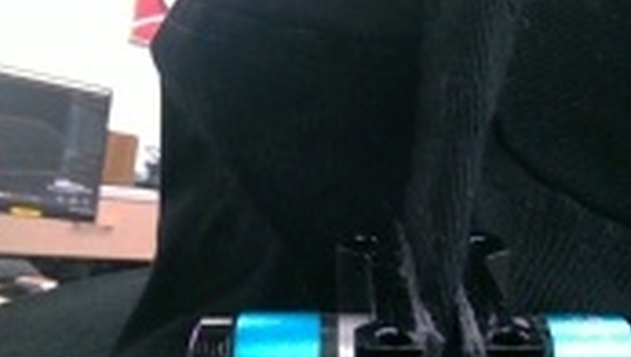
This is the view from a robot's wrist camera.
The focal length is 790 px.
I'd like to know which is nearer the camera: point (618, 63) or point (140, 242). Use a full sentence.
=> Of point (618, 63) and point (140, 242), the one in front from the camera's view is point (618, 63).
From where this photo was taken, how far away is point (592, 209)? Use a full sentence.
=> The range from the camera to point (592, 209) is 14.3cm.
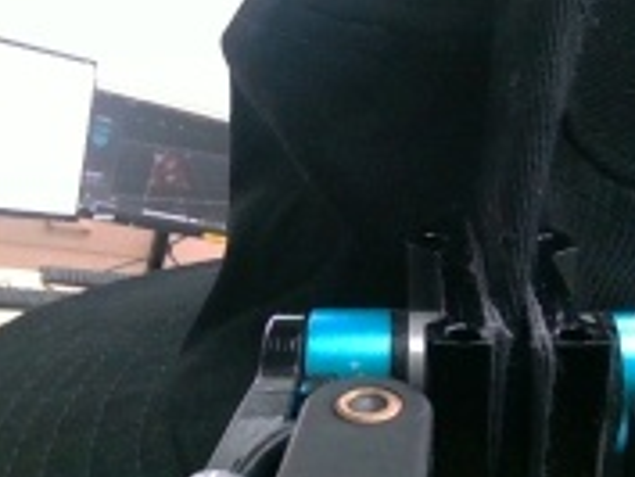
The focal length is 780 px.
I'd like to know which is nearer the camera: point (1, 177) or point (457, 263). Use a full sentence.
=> Of point (1, 177) and point (457, 263), the one in front from the camera's view is point (457, 263).
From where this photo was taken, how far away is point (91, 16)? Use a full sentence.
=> The range from the camera to point (91, 16) is 309.3cm.
